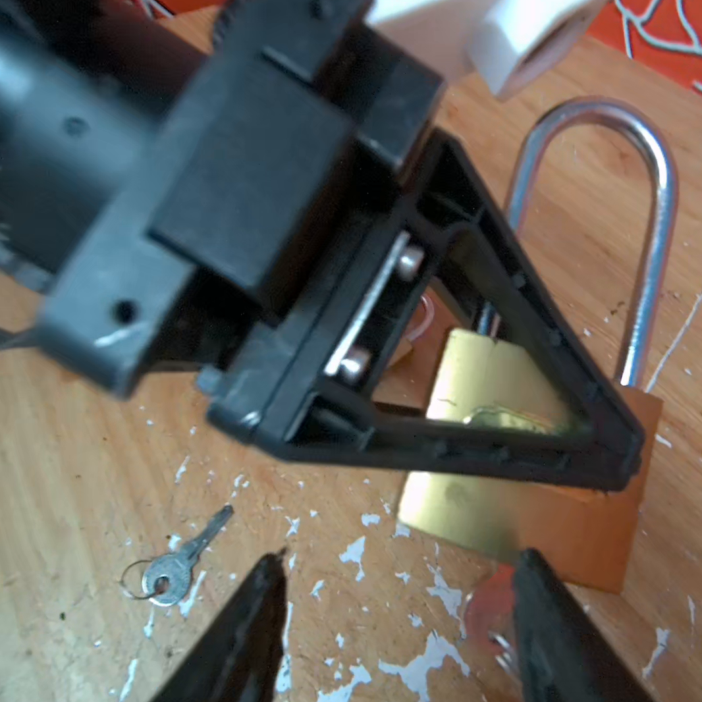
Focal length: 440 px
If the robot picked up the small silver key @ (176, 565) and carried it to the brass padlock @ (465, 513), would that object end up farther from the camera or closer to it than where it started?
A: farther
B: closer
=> B
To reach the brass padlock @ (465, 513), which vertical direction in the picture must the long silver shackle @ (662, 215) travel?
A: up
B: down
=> B
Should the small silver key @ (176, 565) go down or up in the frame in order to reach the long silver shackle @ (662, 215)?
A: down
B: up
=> B
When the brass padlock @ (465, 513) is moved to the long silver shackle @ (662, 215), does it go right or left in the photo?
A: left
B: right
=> B
